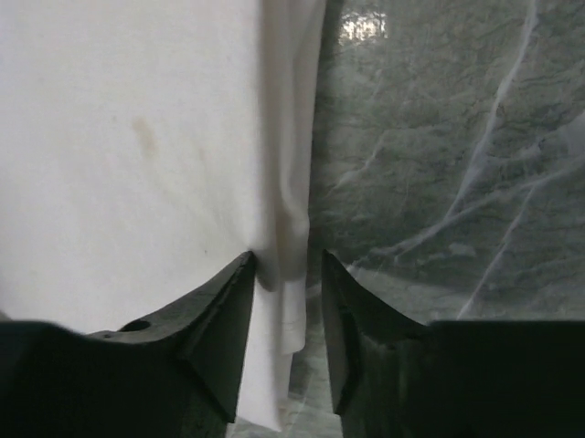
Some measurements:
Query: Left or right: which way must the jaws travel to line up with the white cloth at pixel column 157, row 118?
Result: left
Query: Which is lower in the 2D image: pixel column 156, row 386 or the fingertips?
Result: pixel column 156, row 386
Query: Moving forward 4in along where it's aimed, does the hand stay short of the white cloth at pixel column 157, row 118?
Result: nope
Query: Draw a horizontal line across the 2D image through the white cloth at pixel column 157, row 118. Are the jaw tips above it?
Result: nope
